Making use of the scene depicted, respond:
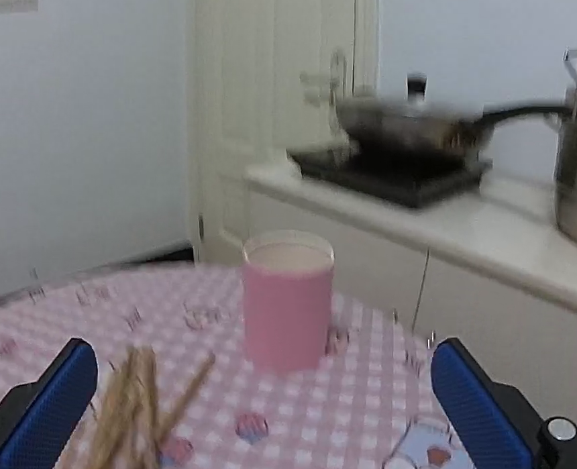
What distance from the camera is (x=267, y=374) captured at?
14.51 inches

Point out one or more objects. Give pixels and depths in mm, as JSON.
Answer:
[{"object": "dark pan", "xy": [406, 124], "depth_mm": 633}, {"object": "pink holder", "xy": [288, 308], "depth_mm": 341}, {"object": "chopsticks", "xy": [117, 466], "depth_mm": 254}, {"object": "white counter", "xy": [500, 225], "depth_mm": 566}, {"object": "white door", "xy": [285, 23], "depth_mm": 1231}]

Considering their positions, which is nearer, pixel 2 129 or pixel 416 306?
pixel 416 306

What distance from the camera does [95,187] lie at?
5.238 feet

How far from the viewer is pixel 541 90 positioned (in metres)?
0.744

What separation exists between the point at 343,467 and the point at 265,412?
0.274 feet

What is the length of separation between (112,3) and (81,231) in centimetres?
96.7

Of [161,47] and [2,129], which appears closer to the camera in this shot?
[2,129]

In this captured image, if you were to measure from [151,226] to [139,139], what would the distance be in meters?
0.412

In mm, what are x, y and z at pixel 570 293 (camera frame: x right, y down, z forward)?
(322, 68, 390)

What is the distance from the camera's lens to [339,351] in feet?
1.326

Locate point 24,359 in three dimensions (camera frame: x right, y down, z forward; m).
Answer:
(-0.266, 0.129, 0.347)

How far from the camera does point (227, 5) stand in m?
1.407

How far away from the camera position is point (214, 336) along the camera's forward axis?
16.51 inches

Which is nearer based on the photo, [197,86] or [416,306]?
[416,306]

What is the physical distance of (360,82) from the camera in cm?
109.1

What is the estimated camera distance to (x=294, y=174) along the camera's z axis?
0.766m
